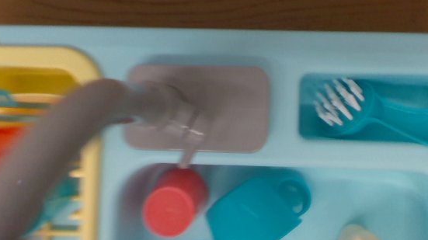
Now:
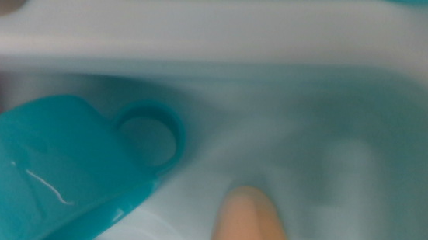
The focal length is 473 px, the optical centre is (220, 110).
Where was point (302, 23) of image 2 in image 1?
[386, 154]
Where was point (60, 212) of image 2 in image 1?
[270, 237]
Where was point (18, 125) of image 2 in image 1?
[242, 194]
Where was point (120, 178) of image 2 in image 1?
[290, 220]
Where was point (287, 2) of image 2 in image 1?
[379, 145]
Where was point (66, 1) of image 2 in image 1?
[281, 144]
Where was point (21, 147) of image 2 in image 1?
[245, 206]
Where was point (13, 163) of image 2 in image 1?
[243, 213]
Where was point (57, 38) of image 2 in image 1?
[276, 160]
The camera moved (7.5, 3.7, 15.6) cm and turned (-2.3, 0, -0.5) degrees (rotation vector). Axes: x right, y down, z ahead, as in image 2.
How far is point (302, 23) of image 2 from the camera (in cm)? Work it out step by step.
Same point in image 1: (386, 154)
Lens distortion: small
Without the rotation = (386, 154) rotated by (2.3, 0, 0.5) degrees = (385, 136)
Disparity in y = 136 - 23 = 113 px
Pixels from centre = 136 - 110 = 26 px
Depth = (focal length × move down - pixels from centre × move ahead) / disparity = (473 × 3.7 - 26 × 15.6) / 113 = (1750.1 - 405.6) / 113 = 1344.5 / 113 = 11.9 cm
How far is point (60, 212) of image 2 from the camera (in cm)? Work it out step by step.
Same point in image 1: (270, 237)
Lens distortion: small
Without the rotation = (270, 237) rotated by (2.3, 0, 0.5) degrees = (268, 217)
Disparity in x = 268 - 60 = 208 px
Pixels from centre = 268 - 220 = 48 px
Depth = (focal length × move right - pixels from centre × move ahead) / disparity = (473 × 7.5 - 48 × 15.6) / 208 = (3547.5 - 748.8) / 208 = 2798.7 / 208 = 13.5 cm
